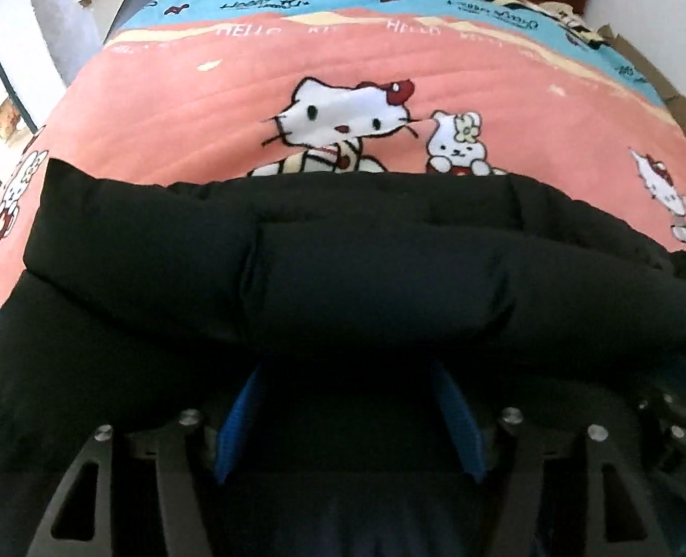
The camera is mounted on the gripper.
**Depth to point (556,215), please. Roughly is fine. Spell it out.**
Thirteen centimetres.

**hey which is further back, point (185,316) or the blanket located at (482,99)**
The blanket located at (482,99).

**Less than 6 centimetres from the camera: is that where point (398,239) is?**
No.

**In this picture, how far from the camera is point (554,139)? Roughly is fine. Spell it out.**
Twenty-nine centimetres.

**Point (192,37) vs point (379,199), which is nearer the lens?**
Point (379,199).

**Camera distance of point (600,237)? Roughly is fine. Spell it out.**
Twelve centimetres.

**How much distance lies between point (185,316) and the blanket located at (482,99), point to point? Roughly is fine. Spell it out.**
Thirty-eight centimetres.

